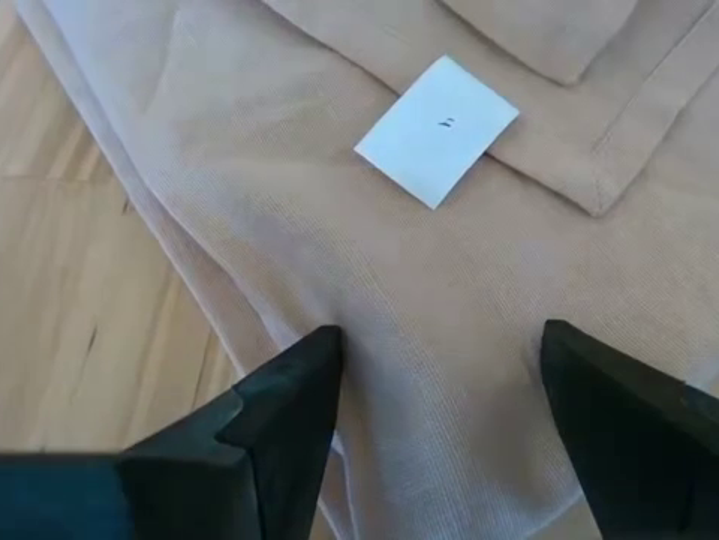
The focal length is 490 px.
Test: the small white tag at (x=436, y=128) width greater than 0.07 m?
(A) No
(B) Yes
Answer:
(A) No
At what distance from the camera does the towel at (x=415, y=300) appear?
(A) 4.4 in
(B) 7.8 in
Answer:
(A) 4.4 in
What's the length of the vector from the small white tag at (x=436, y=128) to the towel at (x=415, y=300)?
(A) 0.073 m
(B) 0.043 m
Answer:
(B) 0.043 m
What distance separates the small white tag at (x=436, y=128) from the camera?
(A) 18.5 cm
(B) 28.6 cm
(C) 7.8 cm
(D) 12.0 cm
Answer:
(D) 12.0 cm
